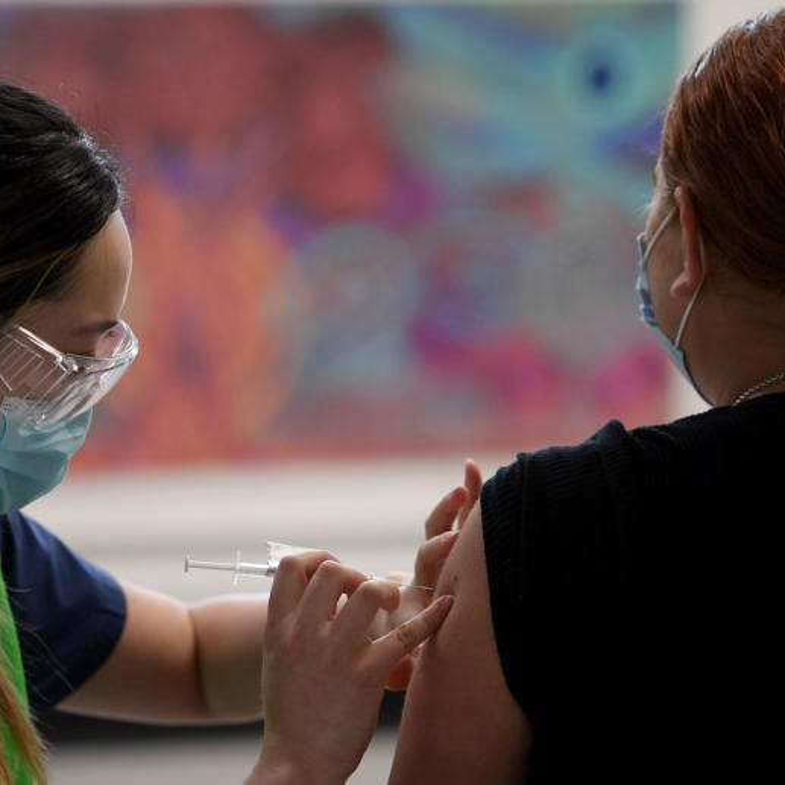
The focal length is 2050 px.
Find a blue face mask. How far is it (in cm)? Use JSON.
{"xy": [652, 305], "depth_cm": 105.8}
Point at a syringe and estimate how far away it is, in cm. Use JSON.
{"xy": [267, 570], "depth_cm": 110.9}
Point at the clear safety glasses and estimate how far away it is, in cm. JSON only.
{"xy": [58, 372], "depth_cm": 106.9}
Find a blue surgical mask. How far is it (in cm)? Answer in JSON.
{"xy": [5, 457], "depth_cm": 108.6}
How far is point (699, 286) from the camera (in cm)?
98.8
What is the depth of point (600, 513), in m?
0.922
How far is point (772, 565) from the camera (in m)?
0.912
